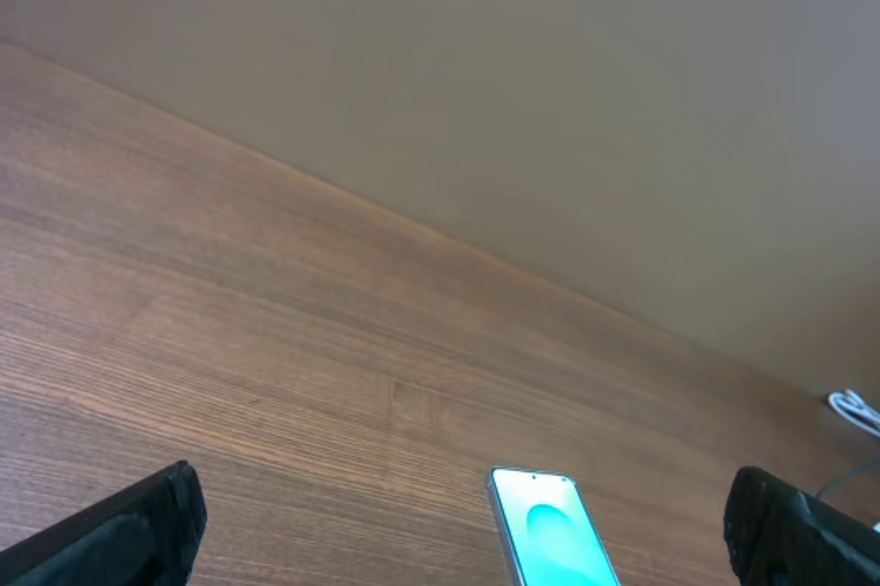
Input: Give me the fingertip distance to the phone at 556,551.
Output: 258 mm
